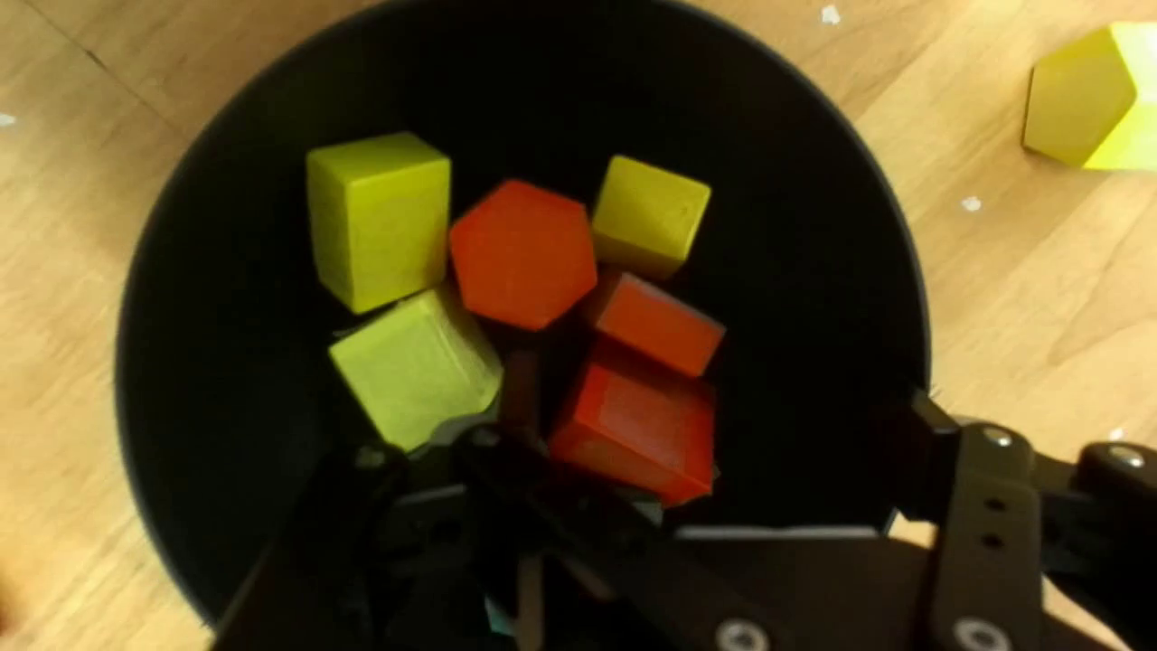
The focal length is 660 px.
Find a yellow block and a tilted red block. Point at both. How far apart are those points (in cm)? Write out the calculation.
Yellow block: pixel (380, 227), depth: about 15.2 cm
Tilted red block: pixel (643, 429), depth: about 16.8 cm
Gap across the image: about 7.9 cm
Depth gap = 16.8 - 15.2 = 1.6 cm
Straight-line distance = sqrt(gap across the image^2 + depth gap^2) = sqrt(7.9^2 + 1.6^2) = 8.1 cm
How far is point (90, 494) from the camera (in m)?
0.194
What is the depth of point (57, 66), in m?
0.171
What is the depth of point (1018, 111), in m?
0.212
